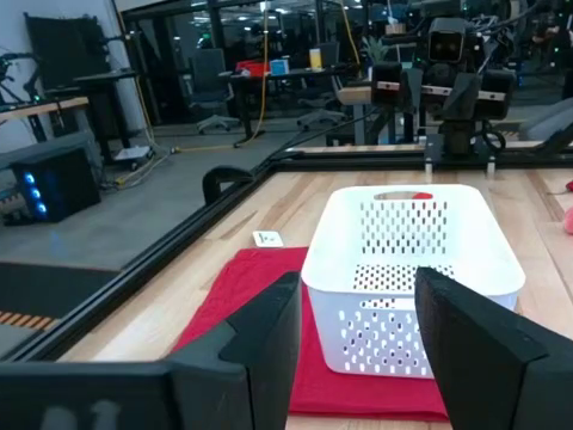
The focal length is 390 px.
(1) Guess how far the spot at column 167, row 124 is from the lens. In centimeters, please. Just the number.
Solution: 559.0
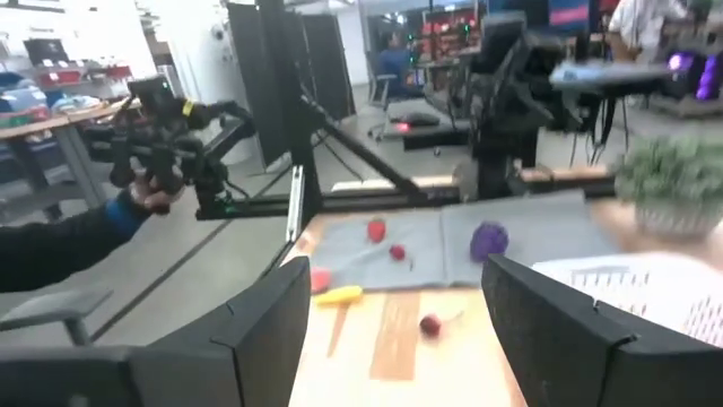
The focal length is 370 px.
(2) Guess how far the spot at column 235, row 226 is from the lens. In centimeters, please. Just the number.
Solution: 283.7
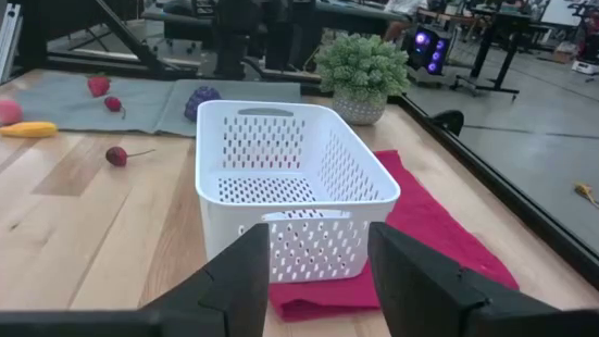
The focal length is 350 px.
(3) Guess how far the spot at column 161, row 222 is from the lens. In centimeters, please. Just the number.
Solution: 32.4
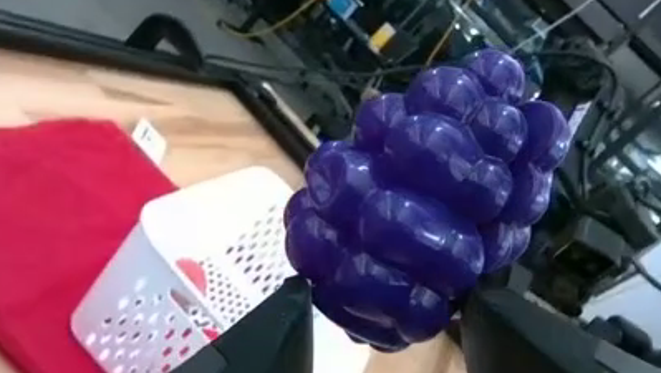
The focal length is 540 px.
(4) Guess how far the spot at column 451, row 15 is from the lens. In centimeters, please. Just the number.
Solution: 486.8
